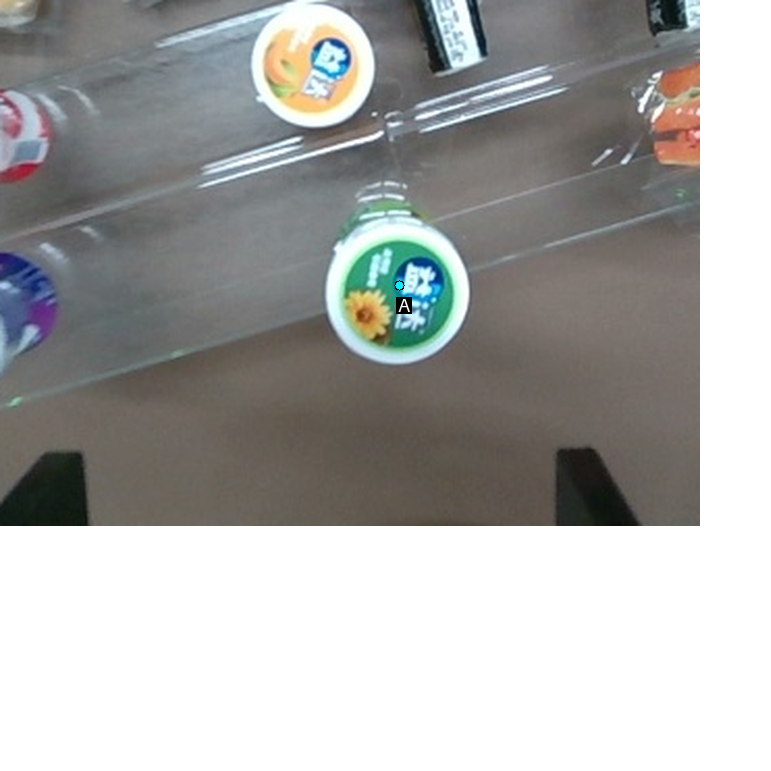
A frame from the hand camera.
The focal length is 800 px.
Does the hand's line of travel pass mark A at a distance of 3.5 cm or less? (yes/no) Yes
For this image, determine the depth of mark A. 30.4 cm
